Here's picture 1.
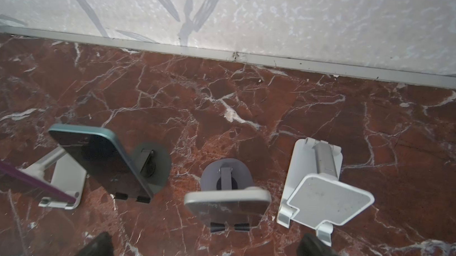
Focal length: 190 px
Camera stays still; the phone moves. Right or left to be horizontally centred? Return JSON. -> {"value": "right"}
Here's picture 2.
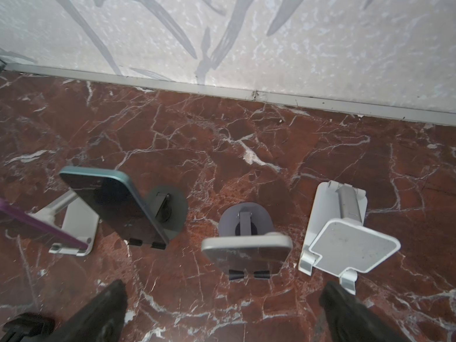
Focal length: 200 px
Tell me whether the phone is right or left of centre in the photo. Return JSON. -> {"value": "left"}
